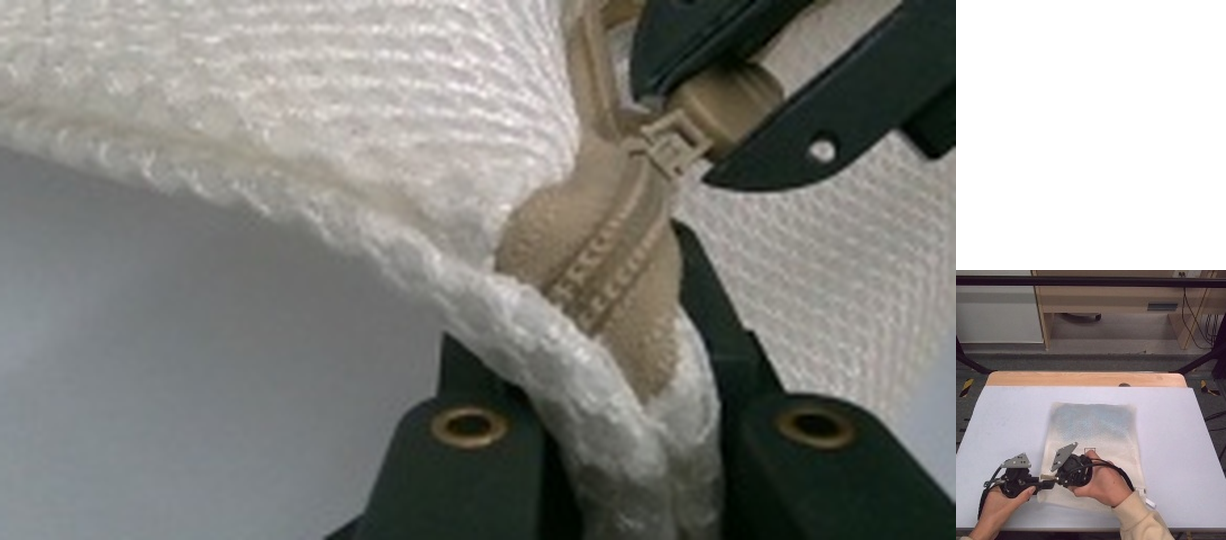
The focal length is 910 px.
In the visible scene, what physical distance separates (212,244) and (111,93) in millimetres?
54

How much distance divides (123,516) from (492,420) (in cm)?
6.3

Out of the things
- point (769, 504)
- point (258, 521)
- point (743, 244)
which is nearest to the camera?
point (769, 504)

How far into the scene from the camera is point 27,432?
0.11 meters

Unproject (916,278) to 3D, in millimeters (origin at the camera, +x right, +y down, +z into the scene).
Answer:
(90, 2, 184)

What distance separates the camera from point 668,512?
0.07m

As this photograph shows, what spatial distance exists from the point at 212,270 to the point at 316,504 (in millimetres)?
37

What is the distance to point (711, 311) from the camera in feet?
0.28

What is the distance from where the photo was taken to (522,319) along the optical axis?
73mm

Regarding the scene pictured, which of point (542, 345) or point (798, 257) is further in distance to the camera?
point (798, 257)

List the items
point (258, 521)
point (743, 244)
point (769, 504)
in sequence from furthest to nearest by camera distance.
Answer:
point (743, 244) → point (258, 521) → point (769, 504)

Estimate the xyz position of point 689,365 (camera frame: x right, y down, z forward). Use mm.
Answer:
(18, 8, 76)

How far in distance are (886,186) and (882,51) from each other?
0.10 meters

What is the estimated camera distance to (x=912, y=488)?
6.2 cm

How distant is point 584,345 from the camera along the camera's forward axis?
0.242 feet

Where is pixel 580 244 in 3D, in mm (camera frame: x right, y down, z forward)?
(9, -2, 77)

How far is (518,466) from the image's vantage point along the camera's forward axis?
0.07m

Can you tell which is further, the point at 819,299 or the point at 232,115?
the point at 819,299

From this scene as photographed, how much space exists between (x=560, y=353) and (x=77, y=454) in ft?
0.24

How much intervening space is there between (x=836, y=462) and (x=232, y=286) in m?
0.09

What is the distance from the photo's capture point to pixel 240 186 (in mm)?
80

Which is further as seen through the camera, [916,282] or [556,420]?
[916,282]

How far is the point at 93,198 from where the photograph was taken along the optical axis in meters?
0.13
